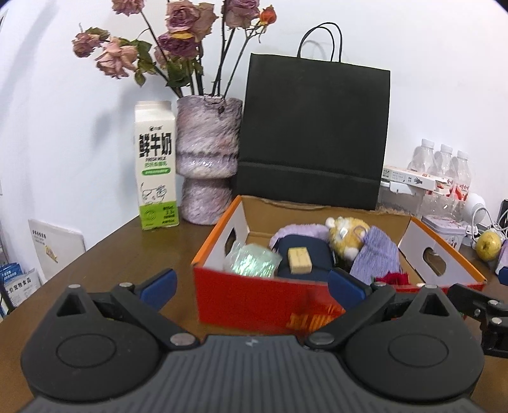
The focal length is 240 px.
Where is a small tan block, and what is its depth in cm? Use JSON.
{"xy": [299, 260], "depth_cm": 24.5}
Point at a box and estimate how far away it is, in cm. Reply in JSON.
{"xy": [254, 299], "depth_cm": 19.0}
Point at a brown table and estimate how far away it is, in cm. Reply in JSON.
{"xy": [127, 254], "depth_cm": 32.2}
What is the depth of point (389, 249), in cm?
27.5
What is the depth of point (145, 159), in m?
0.367
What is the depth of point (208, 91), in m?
0.473
